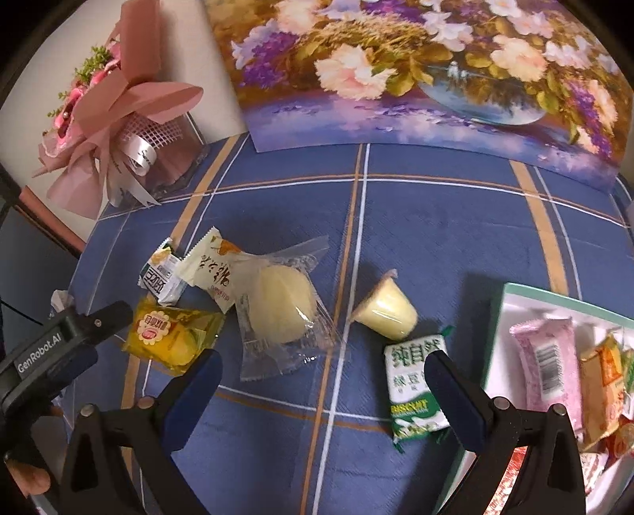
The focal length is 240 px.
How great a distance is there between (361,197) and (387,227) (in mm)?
46

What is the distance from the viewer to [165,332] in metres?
0.175

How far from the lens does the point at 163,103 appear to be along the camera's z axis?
0.529 ft

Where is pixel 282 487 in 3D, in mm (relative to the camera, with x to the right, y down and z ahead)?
(-30, 160, 134)

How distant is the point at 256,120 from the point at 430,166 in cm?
22.7

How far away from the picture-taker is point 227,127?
1.144 feet

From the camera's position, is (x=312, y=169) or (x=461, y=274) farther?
(x=312, y=169)

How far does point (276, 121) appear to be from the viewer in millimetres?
264

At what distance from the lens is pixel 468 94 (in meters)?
0.172

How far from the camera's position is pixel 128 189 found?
250 millimetres

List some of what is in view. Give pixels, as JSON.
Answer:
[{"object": "snack box", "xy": [500, 317]}]

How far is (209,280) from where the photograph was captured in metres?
0.205

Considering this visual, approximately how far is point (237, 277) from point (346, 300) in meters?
0.093

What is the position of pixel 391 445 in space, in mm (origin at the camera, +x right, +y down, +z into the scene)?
(49, 116, 136)

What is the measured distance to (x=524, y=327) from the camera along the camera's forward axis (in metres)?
0.124

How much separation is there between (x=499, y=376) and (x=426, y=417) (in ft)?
0.225

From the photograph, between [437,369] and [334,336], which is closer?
[437,369]

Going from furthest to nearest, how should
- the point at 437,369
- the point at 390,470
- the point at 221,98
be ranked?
the point at 221,98, the point at 390,470, the point at 437,369
